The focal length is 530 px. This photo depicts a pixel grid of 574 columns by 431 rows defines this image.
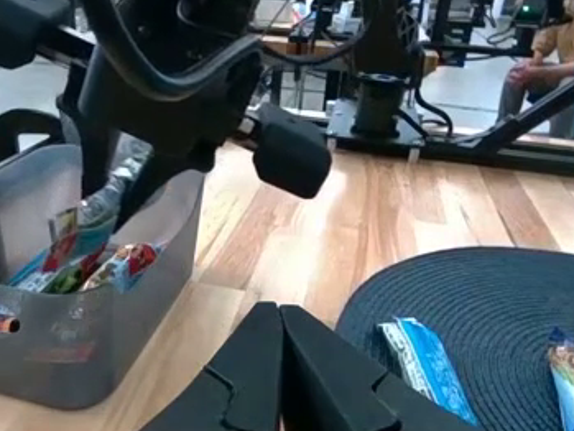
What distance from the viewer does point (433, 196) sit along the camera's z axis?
61.2 centimetres

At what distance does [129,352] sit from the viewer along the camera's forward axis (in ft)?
1.012

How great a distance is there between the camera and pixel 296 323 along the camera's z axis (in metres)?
0.093

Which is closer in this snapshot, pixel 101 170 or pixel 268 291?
pixel 101 170

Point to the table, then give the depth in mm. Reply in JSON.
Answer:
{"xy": [431, 211], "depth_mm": 577}

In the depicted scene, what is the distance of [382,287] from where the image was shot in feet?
1.377

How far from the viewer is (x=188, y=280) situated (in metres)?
0.411

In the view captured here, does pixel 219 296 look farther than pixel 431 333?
Yes

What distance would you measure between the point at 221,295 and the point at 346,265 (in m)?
0.115

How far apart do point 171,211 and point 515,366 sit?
0.873ft

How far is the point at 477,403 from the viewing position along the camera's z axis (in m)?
0.315

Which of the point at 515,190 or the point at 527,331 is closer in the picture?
the point at 527,331

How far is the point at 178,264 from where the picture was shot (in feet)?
1.231

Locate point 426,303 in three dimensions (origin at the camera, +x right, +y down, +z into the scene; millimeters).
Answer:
(102, 66, 403)

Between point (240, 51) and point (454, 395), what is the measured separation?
21.3cm

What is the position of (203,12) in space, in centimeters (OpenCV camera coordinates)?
(-3.7, -8.9, 23.6)

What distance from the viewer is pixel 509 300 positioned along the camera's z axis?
0.419m

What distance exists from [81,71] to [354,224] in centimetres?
33.1
